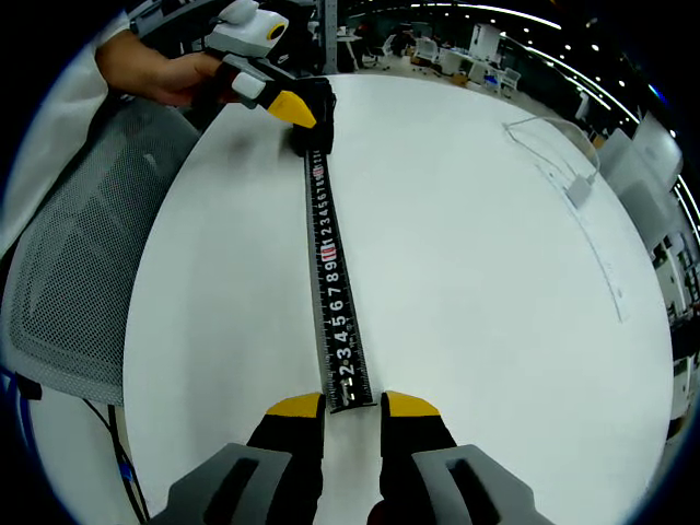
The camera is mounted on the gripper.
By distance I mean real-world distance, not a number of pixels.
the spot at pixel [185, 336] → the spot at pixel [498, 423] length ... 236 millimeters
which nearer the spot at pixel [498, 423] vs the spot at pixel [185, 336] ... the spot at pixel [498, 423]
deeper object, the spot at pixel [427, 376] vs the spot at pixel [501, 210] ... the spot at pixel [501, 210]
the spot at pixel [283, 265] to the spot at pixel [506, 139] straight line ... 418 millimeters
